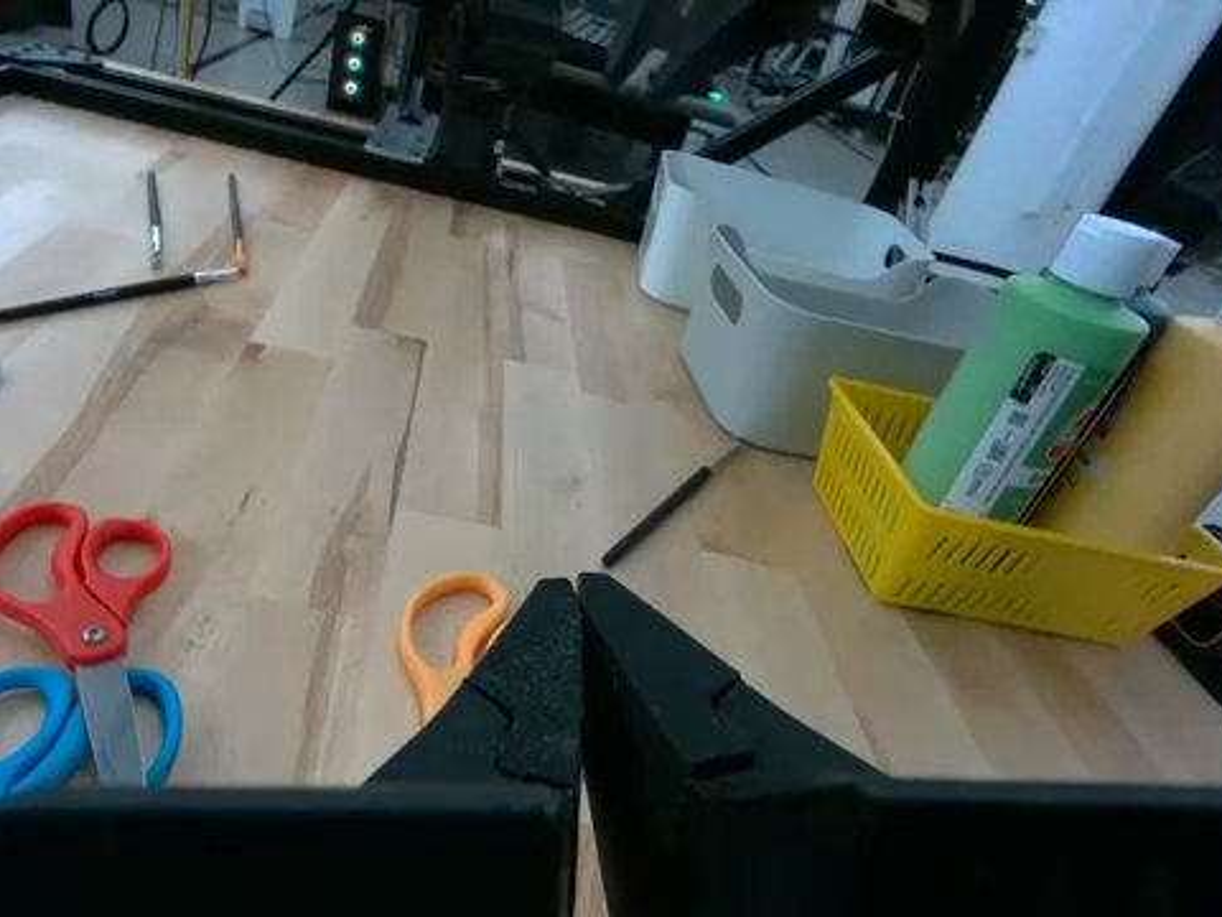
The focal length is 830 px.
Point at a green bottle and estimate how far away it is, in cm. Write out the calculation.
Location: (1022, 396)
Edge pixels: (989, 331), (1099, 404)
Apparent size = √((1099 - 989)² + (404 - 331)²) = 132 px
Physical size ≈ 4.7 cm
Distance from the camera = focal length · physical size / apparent size = 830 · 4.7 / 132 = 29.6 cm
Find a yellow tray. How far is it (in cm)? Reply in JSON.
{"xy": [976, 569], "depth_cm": 33.1}
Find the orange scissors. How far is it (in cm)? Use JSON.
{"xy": [431, 678], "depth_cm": 25.3}
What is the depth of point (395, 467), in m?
0.352
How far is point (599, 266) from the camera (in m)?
0.643
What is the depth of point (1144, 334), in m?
0.289
